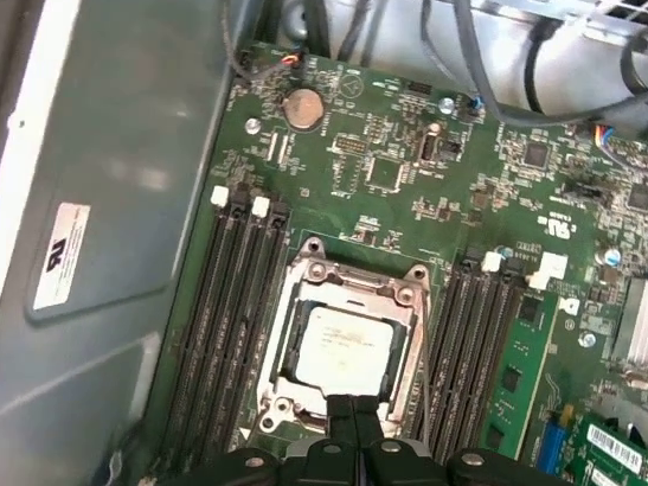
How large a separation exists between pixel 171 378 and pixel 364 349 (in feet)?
0.330

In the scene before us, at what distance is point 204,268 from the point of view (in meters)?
0.239

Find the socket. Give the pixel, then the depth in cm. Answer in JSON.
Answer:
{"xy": [267, 419], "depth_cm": 24.3}

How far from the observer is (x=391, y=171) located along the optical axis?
242 millimetres

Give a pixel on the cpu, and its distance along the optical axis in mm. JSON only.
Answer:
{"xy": [342, 343], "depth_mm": 234}

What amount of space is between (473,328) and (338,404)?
0.390 feet

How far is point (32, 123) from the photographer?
0.094 metres

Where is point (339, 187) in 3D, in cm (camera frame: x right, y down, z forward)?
(0.8, -2.8, 24.2)

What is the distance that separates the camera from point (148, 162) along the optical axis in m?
0.175

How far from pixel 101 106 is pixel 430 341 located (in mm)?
183

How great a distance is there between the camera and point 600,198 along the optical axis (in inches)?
9.40

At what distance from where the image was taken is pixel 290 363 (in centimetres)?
24.0

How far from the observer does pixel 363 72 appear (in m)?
0.243

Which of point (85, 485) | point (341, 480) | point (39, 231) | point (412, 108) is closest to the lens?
point (341, 480)

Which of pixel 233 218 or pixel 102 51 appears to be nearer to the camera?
pixel 102 51

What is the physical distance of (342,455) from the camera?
10.9 centimetres

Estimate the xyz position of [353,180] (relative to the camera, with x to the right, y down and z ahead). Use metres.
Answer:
(0.015, -0.032, 0.242)

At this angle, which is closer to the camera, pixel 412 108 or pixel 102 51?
pixel 102 51
